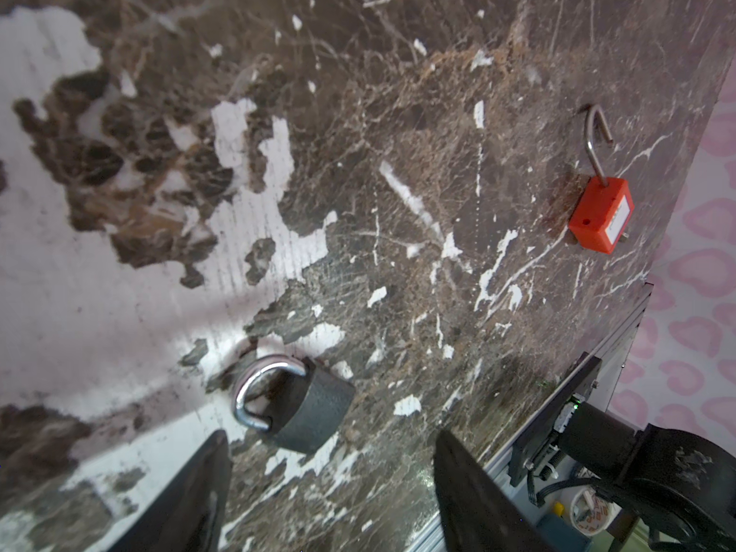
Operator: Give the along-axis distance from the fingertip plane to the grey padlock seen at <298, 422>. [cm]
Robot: ~2.0 cm
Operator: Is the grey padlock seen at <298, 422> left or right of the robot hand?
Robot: left
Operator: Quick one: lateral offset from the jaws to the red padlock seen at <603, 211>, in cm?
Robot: 19.2 cm right
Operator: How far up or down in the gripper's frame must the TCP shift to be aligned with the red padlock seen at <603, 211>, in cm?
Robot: 2.0 cm up
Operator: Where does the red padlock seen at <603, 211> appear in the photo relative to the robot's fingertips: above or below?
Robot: above
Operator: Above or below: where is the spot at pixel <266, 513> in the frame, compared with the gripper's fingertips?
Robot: below
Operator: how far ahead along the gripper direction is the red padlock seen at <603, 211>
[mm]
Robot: ~149 mm
